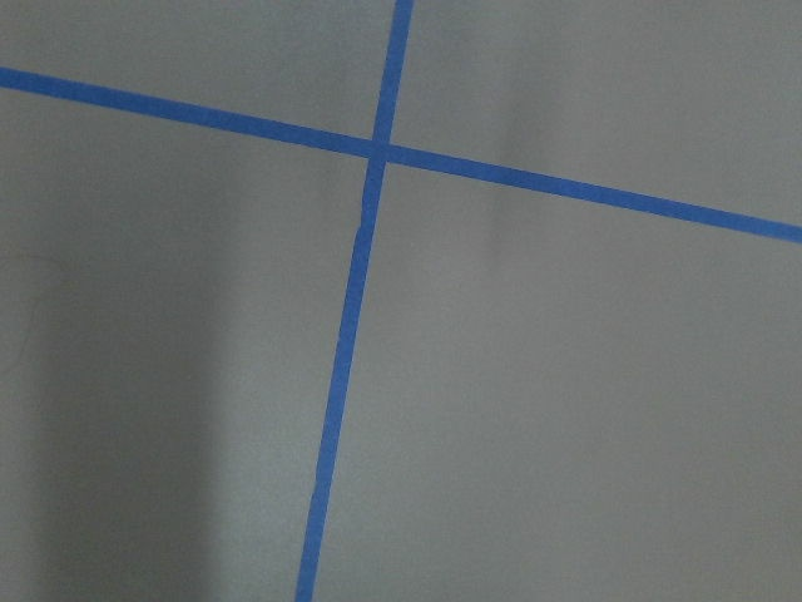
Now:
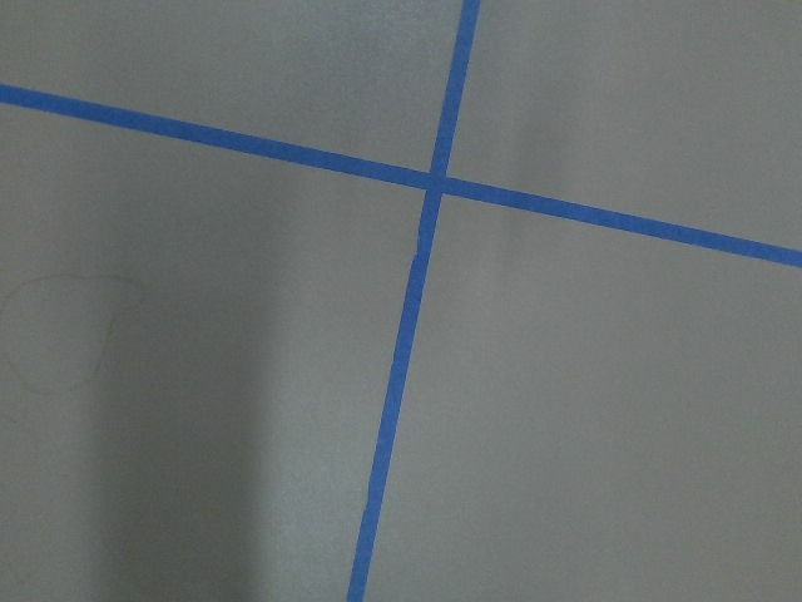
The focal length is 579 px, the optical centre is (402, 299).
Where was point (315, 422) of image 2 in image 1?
[257, 405]
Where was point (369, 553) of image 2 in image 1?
[318, 540]
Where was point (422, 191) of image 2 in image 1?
[365, 159]
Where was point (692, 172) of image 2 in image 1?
[647, 137]
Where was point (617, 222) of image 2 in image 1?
[570, 190]
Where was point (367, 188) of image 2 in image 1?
[306, 157]
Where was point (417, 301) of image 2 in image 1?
[363, 276]
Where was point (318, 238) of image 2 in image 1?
[255, 212]
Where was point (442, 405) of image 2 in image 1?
[392, 385]
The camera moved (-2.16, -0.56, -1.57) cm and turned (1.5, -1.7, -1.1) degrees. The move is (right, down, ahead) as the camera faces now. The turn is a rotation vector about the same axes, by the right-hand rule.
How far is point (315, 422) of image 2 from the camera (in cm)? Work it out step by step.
In image 1: (257, 405)
Lens distortion: small
With the camera's turn undone = (257, 405) rotated by (-1.5, 1.7, 1.1) degrees = (272, 417)
Shift in x = 272 - 315 = -43 px
Pixels from centre = 272 - 402 = -130 px
Depth = (focal length · move right - pixels from centre · move ahead) / shift = (579 · (-2.16) - (-130) · (-1.57)) / (-43) = (-1250.64 - 204.1) / (-43) = -1454.74 / (-43) = 33.8 cm
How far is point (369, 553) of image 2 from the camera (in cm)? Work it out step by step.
In image 1: (318, 540)
Lens distortion: small
With the camera's turn undone = (318, 540) rotated by (-1.5, 1.7, 1.1) degrees = (330, 555)
Shift in x = 330 - 369 = -39 px
Pixels from centre = 330 - 402 = -72 px
Depth = (focal length · move right - pixels from centre · move ahead) / shift = (579 · (-2.16) - (-72) · (-1.57)) / (-39) = (-1250.64 - 113.04) / (-39) = -1363.68 / (-39) = 35.0 cm
